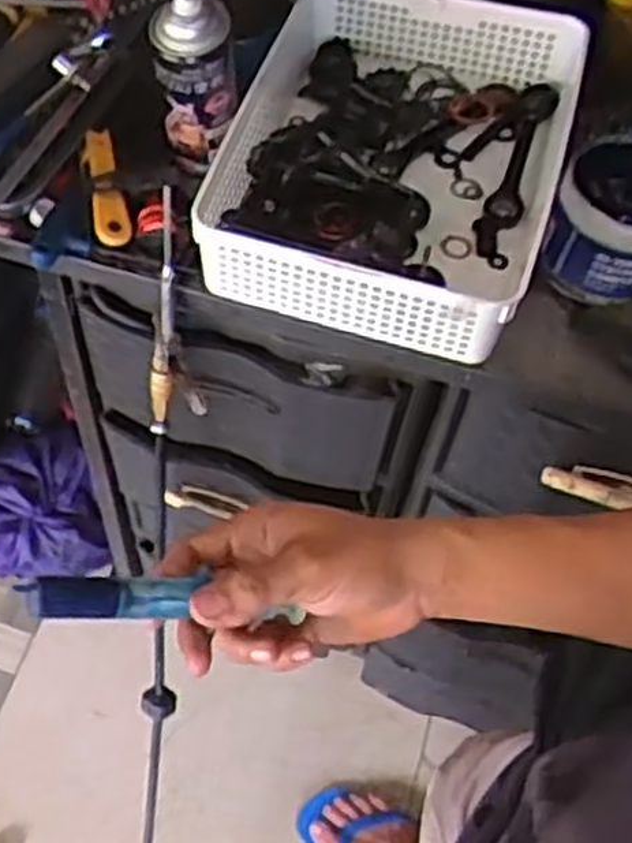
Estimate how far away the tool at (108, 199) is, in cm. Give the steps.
Edge pixels: (91, 129), (117, 248)
Physical size across the view ≈ 10.3 cm
Size in the image = sqrt((117 - 91)^2 + (248 - 129)^2) = 122 px
Focal length ≈ 1010 px
Distance from the camera = focal length * physical size / size in the image = 1010 * 10.3 / 122 = 85.3 cm
